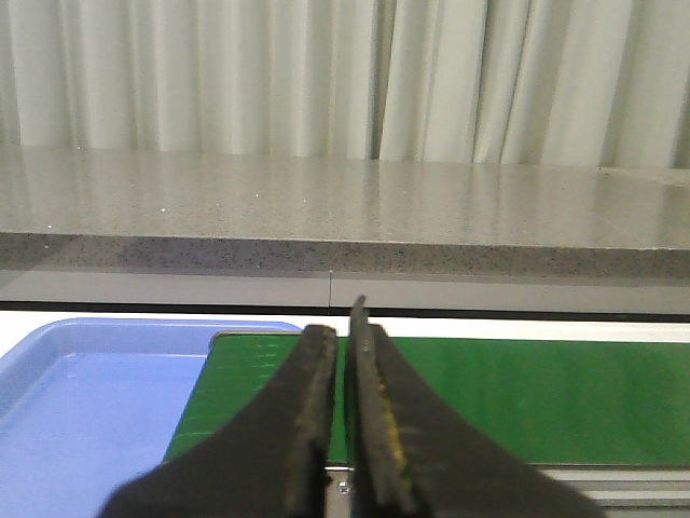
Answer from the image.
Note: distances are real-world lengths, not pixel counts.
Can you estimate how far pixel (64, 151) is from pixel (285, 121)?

0.470 m

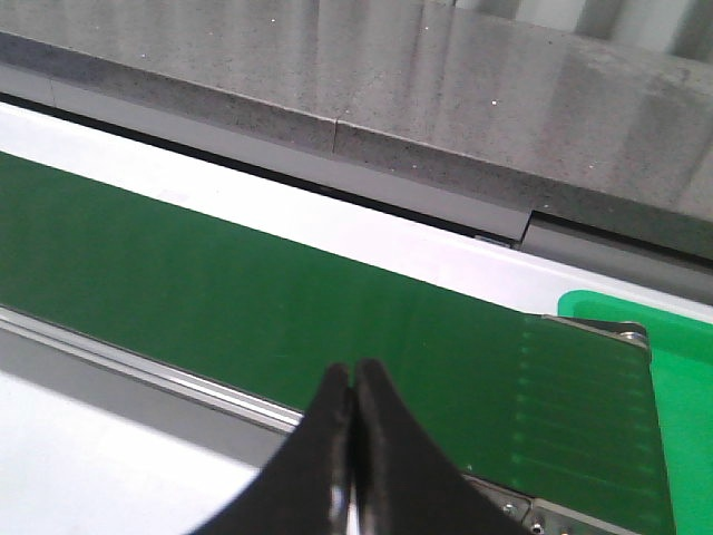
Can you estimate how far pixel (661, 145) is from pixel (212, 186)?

0.518 m

